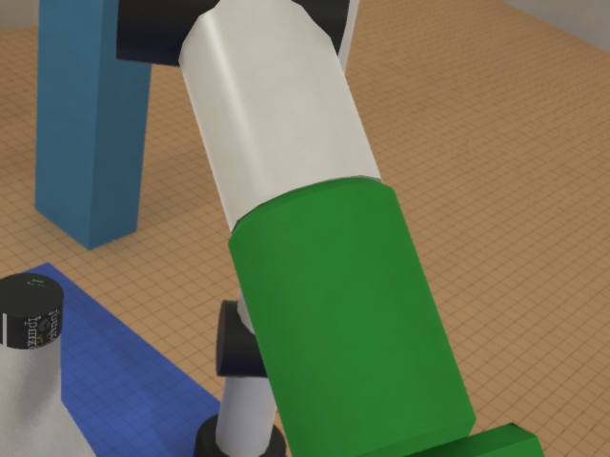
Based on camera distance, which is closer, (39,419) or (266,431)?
(39,419)

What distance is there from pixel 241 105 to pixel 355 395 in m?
0.074

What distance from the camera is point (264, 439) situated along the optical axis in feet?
2.260

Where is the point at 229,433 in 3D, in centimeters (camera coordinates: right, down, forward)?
(-5.5, 14.9, 68.1)

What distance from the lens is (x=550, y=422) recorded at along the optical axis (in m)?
1.810

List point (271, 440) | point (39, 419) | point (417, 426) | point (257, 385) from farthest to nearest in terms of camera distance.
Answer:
1. point (271, 440)
2. point (257, 385)
3. point (39, 419)
4. point (417, 426)

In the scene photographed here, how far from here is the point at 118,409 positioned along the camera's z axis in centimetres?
75.8

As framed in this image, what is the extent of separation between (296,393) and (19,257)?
1840 millimetres

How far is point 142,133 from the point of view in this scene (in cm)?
195.8

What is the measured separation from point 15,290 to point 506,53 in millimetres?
3260

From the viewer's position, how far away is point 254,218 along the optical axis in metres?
0.219

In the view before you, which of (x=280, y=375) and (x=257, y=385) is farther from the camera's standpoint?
(x=257, y=385)

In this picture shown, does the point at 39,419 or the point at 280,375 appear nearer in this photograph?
the point at 280,375

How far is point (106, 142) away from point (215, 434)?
1.273m

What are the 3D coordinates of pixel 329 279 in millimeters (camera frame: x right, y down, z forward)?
(5, 11, 210)

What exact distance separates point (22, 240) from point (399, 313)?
1899mm

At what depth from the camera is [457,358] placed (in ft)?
6.312

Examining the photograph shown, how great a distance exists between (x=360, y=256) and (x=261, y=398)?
0.463m

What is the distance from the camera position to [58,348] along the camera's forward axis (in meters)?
0.405

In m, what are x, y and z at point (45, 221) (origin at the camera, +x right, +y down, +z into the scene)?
(-0.573, -0.016, 2.076)

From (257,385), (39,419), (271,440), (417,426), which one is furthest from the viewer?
(271,440)

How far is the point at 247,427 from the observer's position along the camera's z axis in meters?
0.673

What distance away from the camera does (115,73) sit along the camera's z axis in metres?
1.819
